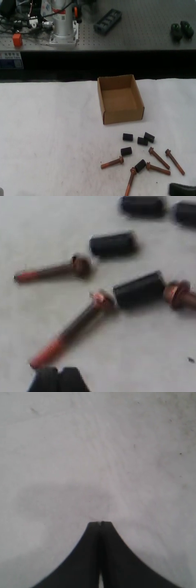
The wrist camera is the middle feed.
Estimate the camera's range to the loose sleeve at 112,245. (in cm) 27.5cm.
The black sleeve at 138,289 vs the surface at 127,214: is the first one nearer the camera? Yes.
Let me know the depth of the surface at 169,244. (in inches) 10.5in.
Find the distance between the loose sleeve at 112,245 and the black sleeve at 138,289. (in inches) 2.1in.
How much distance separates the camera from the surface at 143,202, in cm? 29.0cm.
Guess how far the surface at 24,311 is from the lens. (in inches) 11.3in.
